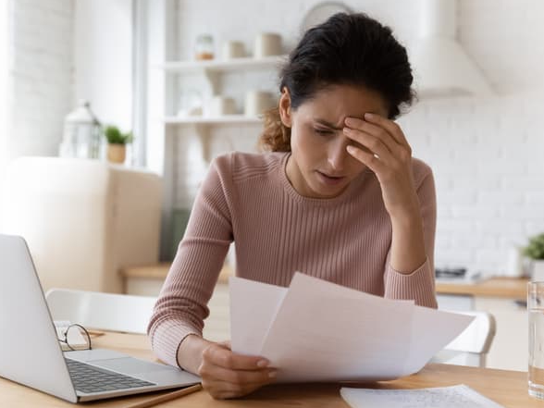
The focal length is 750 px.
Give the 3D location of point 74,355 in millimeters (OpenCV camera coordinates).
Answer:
(-338, 260, 1283)

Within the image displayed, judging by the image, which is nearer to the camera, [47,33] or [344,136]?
[344,136]

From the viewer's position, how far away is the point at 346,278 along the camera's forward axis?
158 cm

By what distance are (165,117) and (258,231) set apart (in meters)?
2.33

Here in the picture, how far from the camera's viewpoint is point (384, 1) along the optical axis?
3637 mm

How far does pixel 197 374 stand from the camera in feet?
3.83

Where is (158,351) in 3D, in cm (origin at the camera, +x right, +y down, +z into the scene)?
(-19, 25, 129)

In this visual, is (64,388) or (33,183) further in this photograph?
(33,183)

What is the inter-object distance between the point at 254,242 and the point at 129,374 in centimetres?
55

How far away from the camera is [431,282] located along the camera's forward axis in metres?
1.38

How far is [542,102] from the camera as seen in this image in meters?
3.37

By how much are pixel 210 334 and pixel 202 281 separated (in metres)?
1.78

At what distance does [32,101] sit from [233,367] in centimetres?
305

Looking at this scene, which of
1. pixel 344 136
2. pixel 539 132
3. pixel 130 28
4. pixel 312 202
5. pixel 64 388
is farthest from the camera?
pixel 130 28

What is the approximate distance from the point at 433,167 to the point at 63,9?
2.10 m

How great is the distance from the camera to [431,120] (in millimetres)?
3554

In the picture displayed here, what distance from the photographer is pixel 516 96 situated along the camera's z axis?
340cm

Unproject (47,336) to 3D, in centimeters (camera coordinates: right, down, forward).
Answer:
(-29, 17, 96)

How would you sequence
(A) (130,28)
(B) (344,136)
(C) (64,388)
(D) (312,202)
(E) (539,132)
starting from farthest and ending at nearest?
(A) (130,28) > (E) (539,132) > (D) (312,202) > (B) (344,136) > (C) (64,388)

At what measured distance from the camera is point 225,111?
3787 millimetres

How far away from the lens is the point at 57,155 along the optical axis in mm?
3870

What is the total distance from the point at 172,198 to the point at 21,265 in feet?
10.2

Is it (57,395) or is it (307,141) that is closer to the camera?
(57,395)
